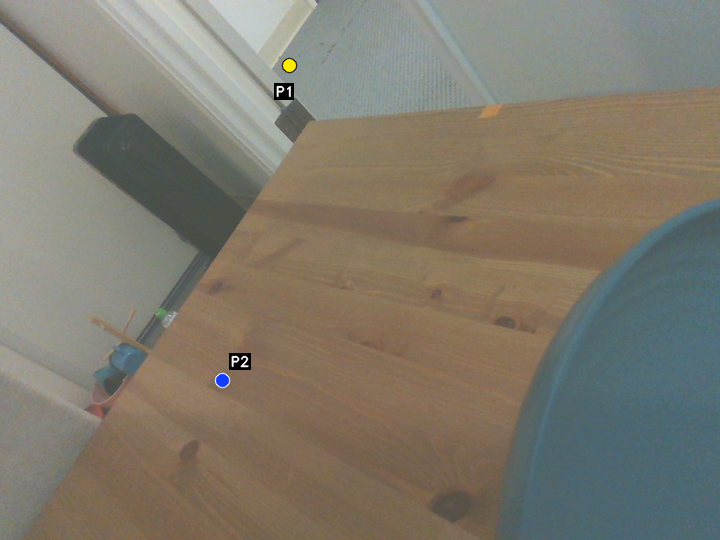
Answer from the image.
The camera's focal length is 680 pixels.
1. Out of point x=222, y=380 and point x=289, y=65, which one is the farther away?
Point x=289, y=65, it's more distant.
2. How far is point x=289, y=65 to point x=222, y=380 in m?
Around 2.95 m.
